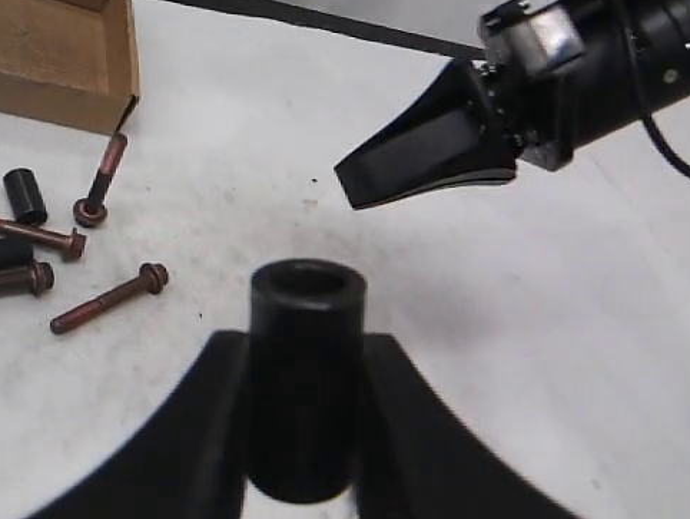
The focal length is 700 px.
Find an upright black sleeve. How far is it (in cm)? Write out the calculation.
Location: (307, 415)
Endpoints: (300, 504), (309, 260)
Span in the image = sqrt((309 - 300)^2 + (504 - 260)^2) = 244 px
Actual span: about 3.7 cm
Depth = focal length * actual span / span in the image = 700 * 3.7 / 244 = 10.6 cm
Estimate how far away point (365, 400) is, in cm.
10.1
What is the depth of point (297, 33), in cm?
75.4
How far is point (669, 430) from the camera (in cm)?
58.2
